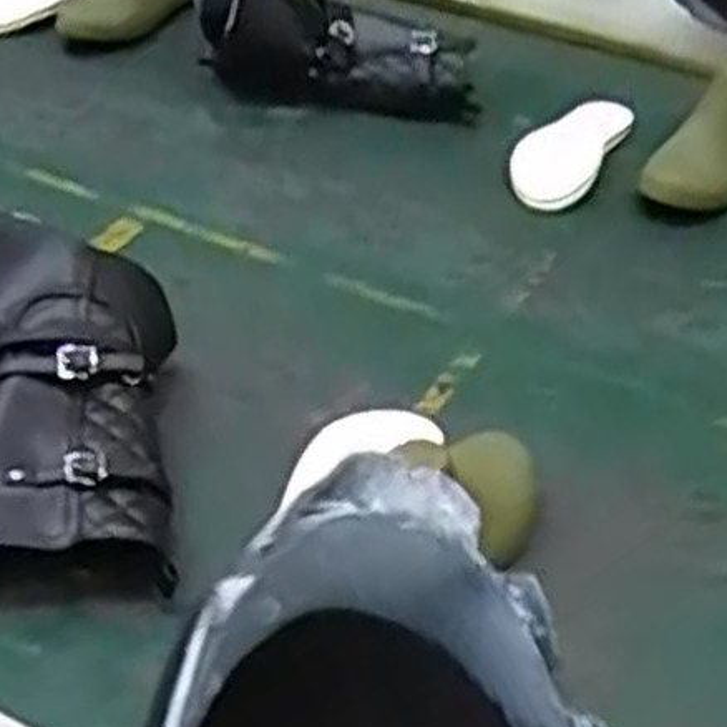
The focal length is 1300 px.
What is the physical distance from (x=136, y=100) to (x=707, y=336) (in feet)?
1.637

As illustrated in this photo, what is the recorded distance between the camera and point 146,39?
1179mm

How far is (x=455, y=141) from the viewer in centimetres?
106.5

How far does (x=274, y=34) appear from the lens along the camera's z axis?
1.062 metres

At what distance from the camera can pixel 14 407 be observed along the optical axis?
0.673 m

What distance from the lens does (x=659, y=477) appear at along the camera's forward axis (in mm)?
735

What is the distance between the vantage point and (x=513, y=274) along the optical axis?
2.985 feet

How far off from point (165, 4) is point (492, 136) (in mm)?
333

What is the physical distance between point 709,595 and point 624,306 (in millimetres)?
273

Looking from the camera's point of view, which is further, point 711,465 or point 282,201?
point 282,201

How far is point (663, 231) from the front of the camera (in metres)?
0.976

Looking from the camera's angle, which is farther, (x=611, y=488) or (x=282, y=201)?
(x=282, y=201)

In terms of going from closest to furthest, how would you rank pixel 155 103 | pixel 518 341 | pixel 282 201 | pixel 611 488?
1. pixel 611 488
2. pixel 518 341
3. pixel 282 201
4. pixel 155 103

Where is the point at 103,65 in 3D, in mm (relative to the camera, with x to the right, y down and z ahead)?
(-227, -257, 1153)

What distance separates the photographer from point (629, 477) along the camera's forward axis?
28.81 inches

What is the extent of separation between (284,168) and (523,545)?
1.391 ft

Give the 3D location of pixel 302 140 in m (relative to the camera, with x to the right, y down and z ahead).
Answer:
(-0.049, -0.171, 1.035)

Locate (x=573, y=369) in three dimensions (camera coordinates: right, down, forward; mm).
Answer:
(128, 5, 820)

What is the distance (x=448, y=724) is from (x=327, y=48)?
0.923 metres

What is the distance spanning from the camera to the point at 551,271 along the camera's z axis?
0.918 m

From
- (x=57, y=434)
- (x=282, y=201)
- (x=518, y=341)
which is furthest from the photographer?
(x=282, y=201)

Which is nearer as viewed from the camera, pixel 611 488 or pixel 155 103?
pixel 611 488

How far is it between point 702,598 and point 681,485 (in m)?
0.089
